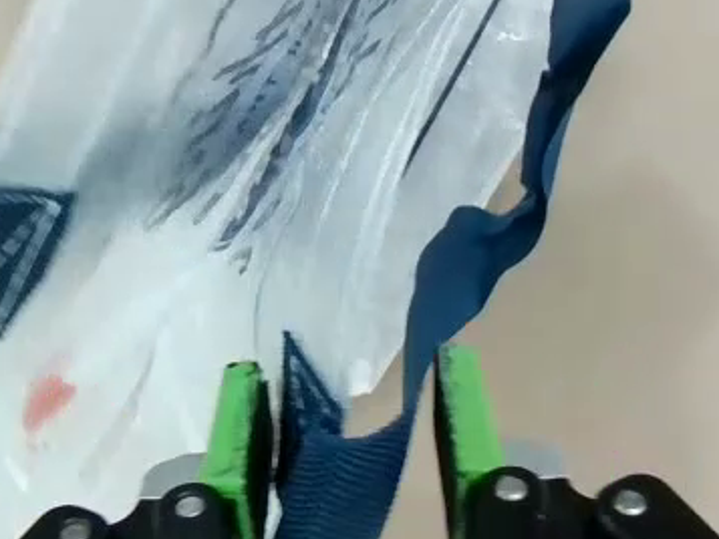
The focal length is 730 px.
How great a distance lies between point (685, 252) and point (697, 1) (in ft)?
0.361

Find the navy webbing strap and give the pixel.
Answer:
(577, 13)

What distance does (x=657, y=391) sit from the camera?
0.313 m

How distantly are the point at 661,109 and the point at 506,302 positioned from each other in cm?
10.9

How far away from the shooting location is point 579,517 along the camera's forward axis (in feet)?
0.335

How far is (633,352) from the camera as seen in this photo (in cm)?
31.3

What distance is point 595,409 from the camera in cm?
32.0

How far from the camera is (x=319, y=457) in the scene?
0.130 metres

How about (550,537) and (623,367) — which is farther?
(623,367)

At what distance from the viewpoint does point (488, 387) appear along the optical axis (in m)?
0.330

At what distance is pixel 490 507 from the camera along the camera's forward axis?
9.9 cm

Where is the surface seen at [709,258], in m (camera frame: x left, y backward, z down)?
(-0.156, -0.299, -0.002)

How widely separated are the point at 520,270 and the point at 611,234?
4.3 centimetres

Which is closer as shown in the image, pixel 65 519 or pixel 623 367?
pixel 65 519

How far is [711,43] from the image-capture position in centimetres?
28.4

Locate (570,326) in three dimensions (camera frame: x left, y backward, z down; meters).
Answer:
(-0.095, -0.317, 0.026)

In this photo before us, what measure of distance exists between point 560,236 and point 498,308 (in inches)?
1.67
